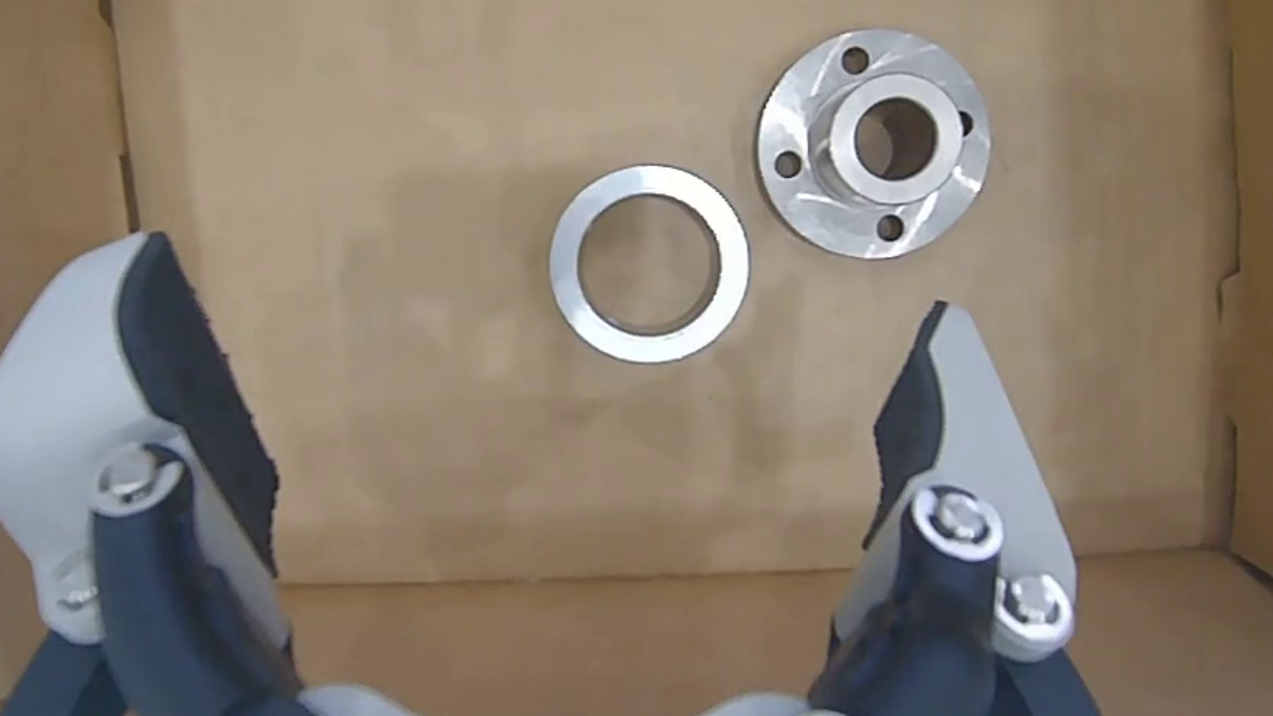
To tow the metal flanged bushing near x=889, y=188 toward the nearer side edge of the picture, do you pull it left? no
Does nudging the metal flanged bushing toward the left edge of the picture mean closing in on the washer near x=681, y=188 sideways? yes
